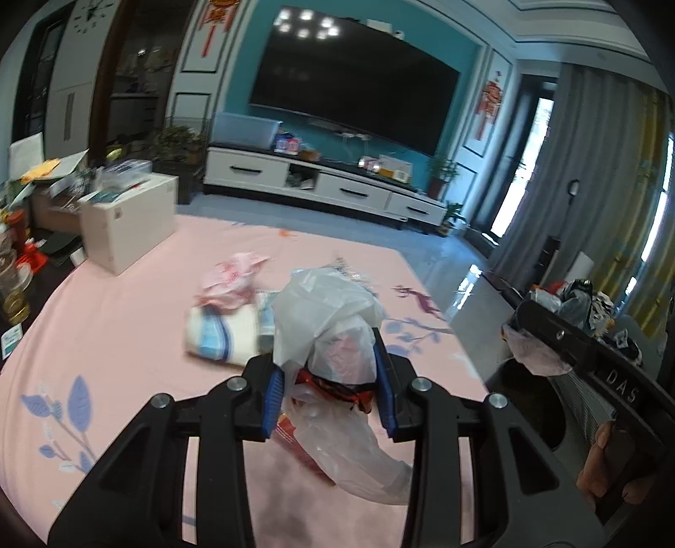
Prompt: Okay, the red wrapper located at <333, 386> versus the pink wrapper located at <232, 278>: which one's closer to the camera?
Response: the red wrapper

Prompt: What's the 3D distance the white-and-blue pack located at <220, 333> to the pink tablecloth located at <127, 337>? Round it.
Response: ~13cm

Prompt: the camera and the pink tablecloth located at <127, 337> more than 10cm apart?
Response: yes

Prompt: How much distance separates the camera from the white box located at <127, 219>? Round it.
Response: ~31cm

